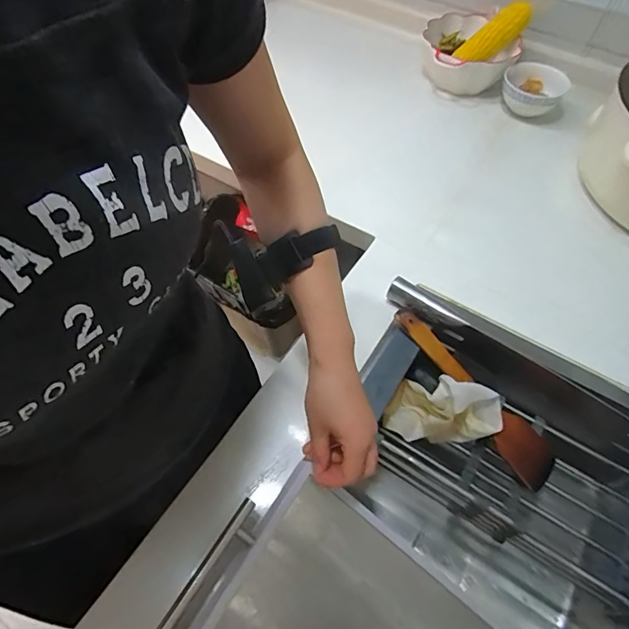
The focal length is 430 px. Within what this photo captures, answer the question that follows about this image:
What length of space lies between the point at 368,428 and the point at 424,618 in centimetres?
33.0

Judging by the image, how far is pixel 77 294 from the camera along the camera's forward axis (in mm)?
202

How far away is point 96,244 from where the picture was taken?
20.0cm

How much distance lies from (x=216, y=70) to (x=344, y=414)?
29.0 centimetres

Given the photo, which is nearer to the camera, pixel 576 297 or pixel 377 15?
pixel 576 297

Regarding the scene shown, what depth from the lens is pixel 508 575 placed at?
58.2cm

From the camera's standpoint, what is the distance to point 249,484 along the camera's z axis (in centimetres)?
47.9

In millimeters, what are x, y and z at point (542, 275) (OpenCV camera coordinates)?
(420, -71, 792)

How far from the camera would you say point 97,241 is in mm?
200

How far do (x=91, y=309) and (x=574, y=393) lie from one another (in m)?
0.577

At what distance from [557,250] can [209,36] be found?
718 millimetres

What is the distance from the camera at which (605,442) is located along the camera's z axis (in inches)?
21.70

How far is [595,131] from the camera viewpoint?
65.0 cm

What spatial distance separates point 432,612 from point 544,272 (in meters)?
0.578

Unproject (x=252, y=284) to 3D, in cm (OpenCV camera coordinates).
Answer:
(-6.0, -2.9, 42.2)

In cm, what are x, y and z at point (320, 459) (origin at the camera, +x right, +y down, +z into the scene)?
(0.6, 14.2, 42.9)

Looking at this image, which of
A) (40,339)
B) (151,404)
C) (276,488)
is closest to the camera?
(40,339)

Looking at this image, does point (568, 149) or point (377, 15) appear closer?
point (568, 149)

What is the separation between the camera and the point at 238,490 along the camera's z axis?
0.476 m

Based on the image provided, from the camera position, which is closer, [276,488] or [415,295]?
[276,488]

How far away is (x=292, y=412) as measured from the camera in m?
0.499

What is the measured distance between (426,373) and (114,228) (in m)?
0.461

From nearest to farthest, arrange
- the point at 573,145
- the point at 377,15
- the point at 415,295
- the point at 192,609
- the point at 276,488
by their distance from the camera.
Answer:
the point at 192,609, the point at 276,488, the point at 415,295, the point at 573,145, the point at 377,15
